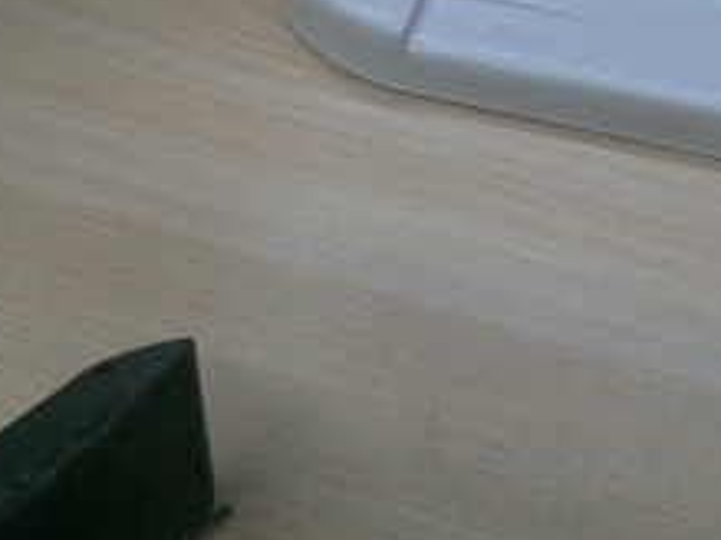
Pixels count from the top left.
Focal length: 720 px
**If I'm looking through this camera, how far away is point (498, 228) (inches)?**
4.5 in

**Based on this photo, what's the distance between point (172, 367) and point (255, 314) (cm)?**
3.4 cm

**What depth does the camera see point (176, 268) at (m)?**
0.120 m

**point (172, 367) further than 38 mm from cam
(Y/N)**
Y

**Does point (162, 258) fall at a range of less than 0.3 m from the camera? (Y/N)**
Y

